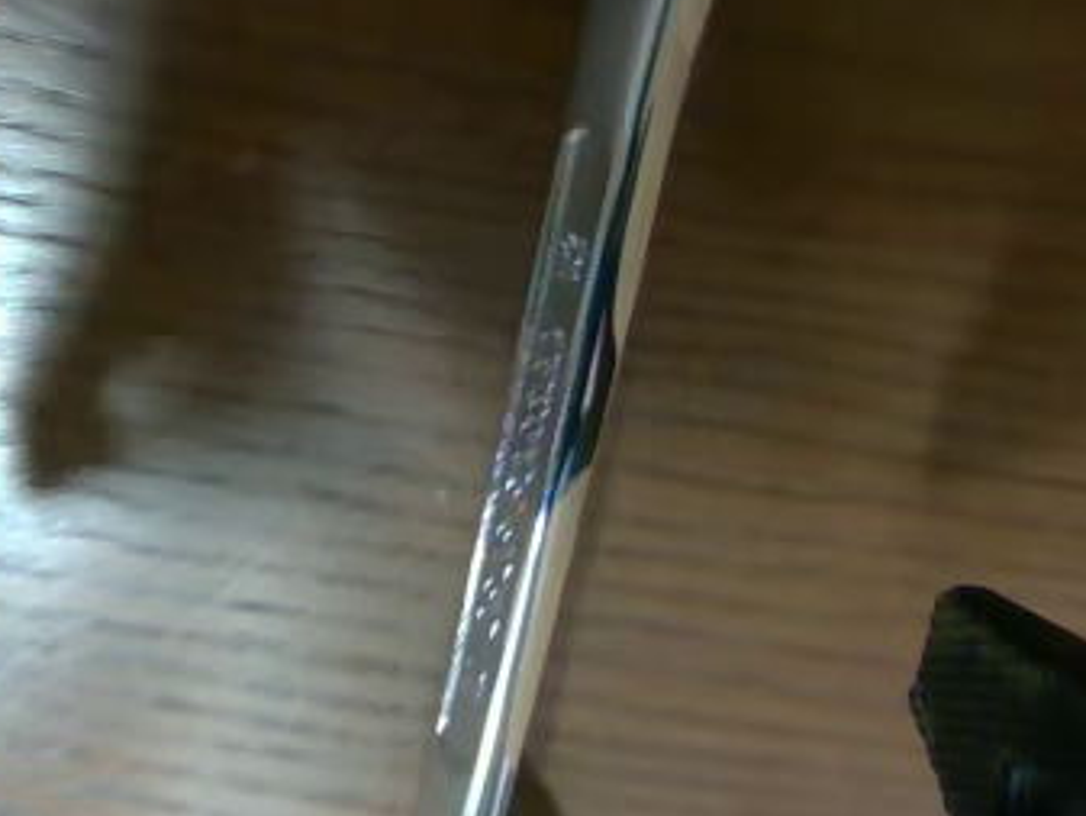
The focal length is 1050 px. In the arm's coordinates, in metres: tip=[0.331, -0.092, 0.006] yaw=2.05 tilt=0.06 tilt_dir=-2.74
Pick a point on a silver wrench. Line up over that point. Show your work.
Silver wrench: at (617, 117)
Spot straight below the gripper: (408, 539)
Gap right in the picture ≈ 0.019 m
Gap up in the picture ≈ 0.047 m
Picture right, in the arm's axes = (cos(yaw), sin(yaw)) = (cos(2.05), sin(2.05)) = (-0.461, 0.887)
Picture up, in the arm's axes = (-sin(yaw), cos(yaw)) = (-0.887, -0.461)
Move = gap right × picture right + gap up × picture up = 0.019 × (-0.461, 0.887) + 0.047 × (-0.887, -0.461) = (-0.050, -0.005) m
New position = tip + move = (0.331, -0.092) + (-0.050, -0.005) = (0.281, -0.097) m
Length of the move = √((-0.050)² + (-0.005)²) = 0.050 m
Lined up already (within 0.02 m)? 0.050 ≥ 0.02, so no
